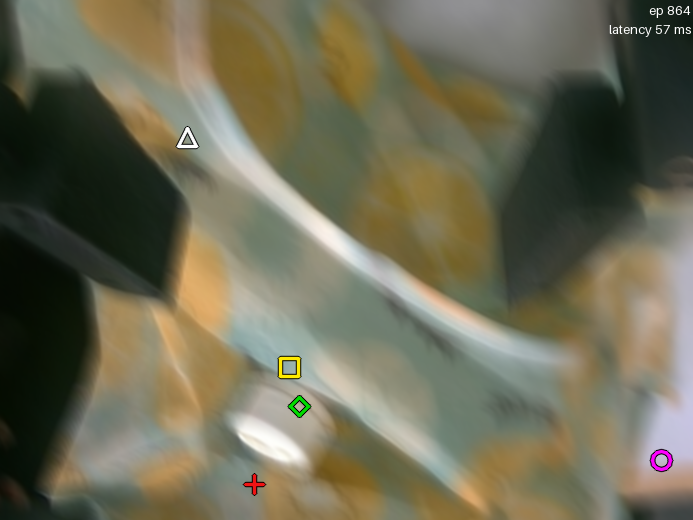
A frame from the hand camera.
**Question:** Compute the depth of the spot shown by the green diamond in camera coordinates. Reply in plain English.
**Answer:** The camera is separated from the spot shown by the green diamond by 6.2 inches.

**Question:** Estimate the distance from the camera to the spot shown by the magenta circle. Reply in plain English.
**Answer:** The depth of the spot shown by the magenta circle is 13.4 inches.

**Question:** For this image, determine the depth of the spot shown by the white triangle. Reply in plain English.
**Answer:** The distance between the lens and the spot shown by the white triangle is 5.1 inches.

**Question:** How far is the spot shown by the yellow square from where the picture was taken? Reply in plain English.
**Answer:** The estimated depth of the spot shown by the yellow square from the camera is 5.2 inches.

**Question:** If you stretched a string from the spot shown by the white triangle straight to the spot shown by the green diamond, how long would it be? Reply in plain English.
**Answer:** Going straight from the spot shown by the white triangle to the spot shown by the green diamond covers 3.6 inches.

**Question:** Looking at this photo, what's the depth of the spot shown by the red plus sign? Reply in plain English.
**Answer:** The spot shown by the red plus sign is at a depth of 7.3 inches.

